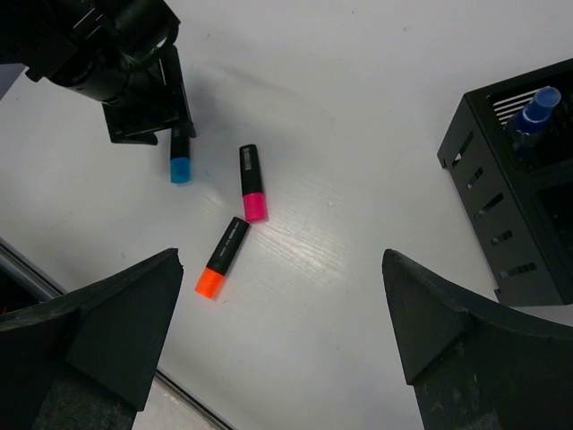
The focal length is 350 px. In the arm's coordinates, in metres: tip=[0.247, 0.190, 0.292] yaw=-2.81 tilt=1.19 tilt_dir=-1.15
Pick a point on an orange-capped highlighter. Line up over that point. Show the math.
Orange-capped highlighter: at (209, 284)
Where the gripper would land: (341, 299)
Gap right in the image ≈ -0.158 m
Gap up in the image ≈ 0.018 m
Image right, in the arm's axes = (cos(yaw), sin(yaw)) = (cos(-2.81), sin(-2.81)) = (-0.946, -0.326)
Image up, in the arm's axes = (-sin(yaw), cos(yaw)) = (0.326, -0.946)
Move = gap right × image right + gap up × image up = -0.158 × (-0.946, -0.326) + 0.018 × (0.326, -0.946) = (0.155, 0.034) m
New position = tip + move = (0.247, 0.190) + (0.155, 0.034) = (0.402, 0.224) m
Distance to move = √(0.155² + 0.034²) = 0.159 m
Already lined up (within 0.02 m)? 0.159 ≥ 0.02, so no
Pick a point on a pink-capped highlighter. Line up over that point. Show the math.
Pink-capped highlighter: at (252, 179)
Where the gripper would land: (341, 299)
Gap right in the image ≈ -0.107 m
Gap up in the image ≈ 0.149 m
Image right, in the arm's axes = (cos(yaw), sin(yaw)) = (cos(-2.81), sin(-2.81)) = (-0.946, -0.326)
Image up, in the arm's axes = (-sin(yaw), cos(yaw)) = (0.326, -0.946)
Move = gap right × image right + gap up × image up = -0.107 × (-0.946, -0.326) + 0.149 × (0.326, -0.946) = (0.150, -0.106) m
New position = tip + move = (0.247, 0.190) + (0.150, -0.106) = (0.397, 0.084) m
Distance to move = √(0.150² + (-0.106)²) = 0.184 m
Already lined up (within 0.02 m)? 0.184 ≥ 0.02, so no
